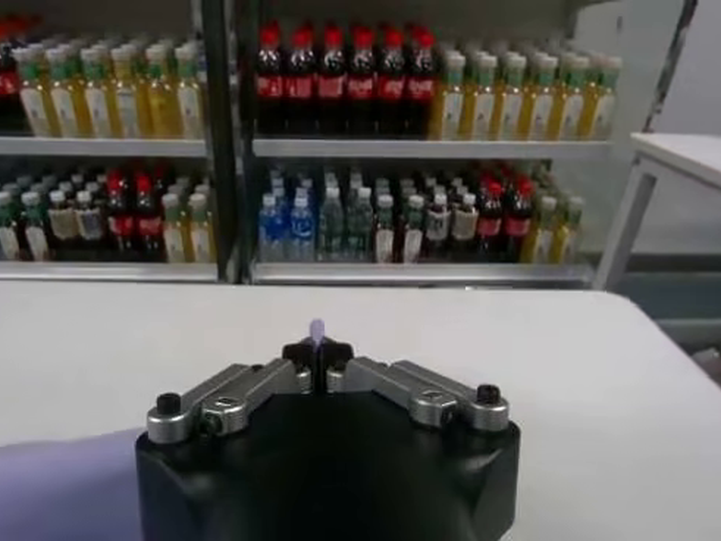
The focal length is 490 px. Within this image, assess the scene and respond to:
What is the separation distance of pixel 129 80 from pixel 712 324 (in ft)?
5.202

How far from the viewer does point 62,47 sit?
1084 mm

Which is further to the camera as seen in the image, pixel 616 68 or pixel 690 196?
pixel 690 196

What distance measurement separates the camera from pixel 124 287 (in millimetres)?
431

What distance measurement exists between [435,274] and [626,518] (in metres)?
1.020

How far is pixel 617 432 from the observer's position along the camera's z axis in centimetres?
32.4

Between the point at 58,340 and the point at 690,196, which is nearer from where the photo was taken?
the point at 58,340

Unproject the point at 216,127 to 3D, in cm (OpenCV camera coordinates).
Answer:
(-31.9, -31.6, 105.9)

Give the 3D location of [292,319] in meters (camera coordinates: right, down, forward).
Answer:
(-0.057, 0.041, 0.406)

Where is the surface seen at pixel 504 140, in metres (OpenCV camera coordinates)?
(0.352, -0.320, 1.226)

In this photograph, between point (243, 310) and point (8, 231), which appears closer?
point (243, 310)

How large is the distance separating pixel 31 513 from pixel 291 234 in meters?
1.060

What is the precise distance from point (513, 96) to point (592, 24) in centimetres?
46.9

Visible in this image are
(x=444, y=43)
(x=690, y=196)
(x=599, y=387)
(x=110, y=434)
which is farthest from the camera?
(x=690, y=196)

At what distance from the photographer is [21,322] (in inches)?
14.83

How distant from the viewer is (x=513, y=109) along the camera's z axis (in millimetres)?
1197

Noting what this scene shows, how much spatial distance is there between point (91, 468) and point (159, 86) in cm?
106.5

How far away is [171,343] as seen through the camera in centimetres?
36.9

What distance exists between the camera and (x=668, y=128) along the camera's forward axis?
73.34 inches

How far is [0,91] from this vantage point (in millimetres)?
1078

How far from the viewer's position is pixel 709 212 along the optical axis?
210.1cm

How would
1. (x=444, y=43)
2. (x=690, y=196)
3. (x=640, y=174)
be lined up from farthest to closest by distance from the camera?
(x=690, y=196) → (x=444, y=43) → (x=640, y=174)

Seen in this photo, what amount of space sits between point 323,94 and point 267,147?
0.181 meters
